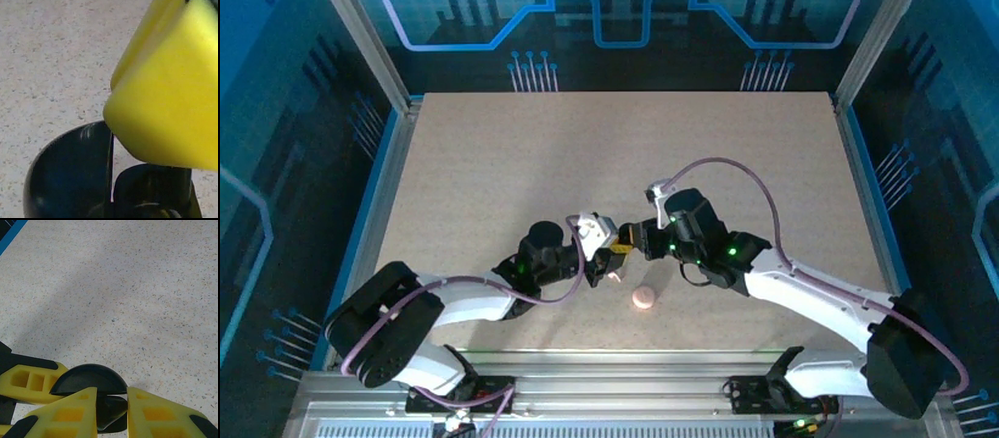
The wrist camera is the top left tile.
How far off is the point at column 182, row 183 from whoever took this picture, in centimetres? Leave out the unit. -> 9.1
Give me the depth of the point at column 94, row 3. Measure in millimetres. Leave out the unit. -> 523
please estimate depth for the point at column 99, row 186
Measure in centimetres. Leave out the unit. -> 6.8
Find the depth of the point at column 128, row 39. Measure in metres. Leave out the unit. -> 0.445
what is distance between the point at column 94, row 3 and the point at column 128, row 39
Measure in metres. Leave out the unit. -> 0.107
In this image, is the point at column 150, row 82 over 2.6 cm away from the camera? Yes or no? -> yes
